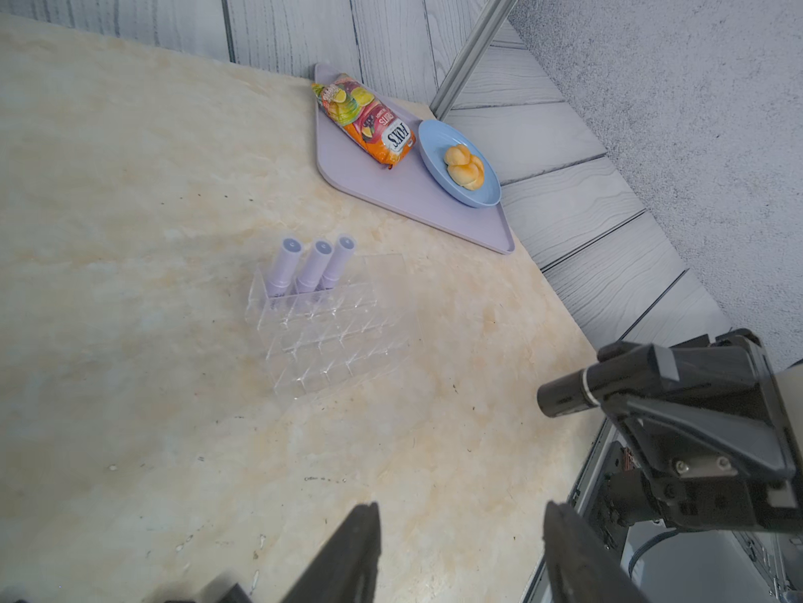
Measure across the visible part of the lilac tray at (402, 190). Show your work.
Physical size ≈ 38.1 cm
Edge pixels: (316, 141), (510, 231)
Size in pixels = √((510 − 316)² + (231 − 141)²) = 214 px
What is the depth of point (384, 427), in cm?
33.7
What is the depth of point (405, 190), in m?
0.536
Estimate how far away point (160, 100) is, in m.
0.352
